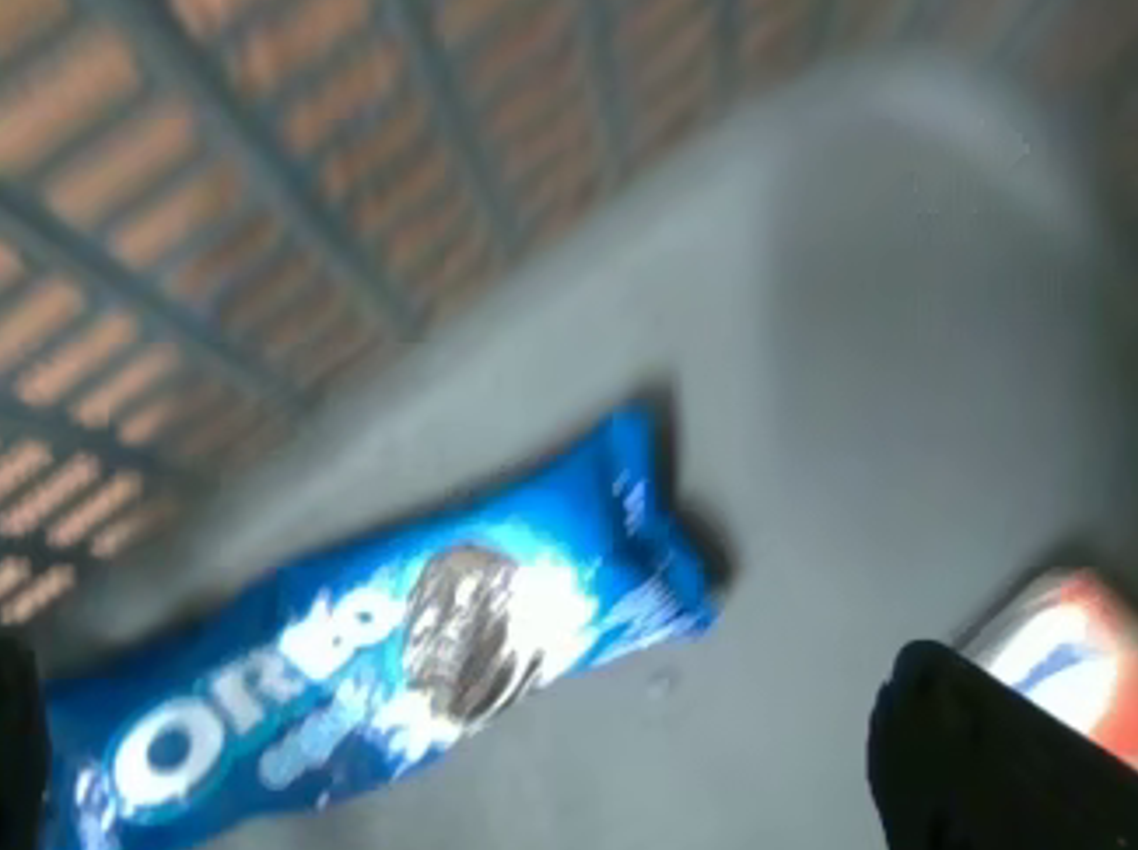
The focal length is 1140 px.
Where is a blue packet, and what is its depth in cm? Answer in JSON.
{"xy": [271, 715], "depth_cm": 29.9}
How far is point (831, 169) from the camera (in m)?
0.323
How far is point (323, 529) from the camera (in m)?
0.330
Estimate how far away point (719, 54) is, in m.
0.279
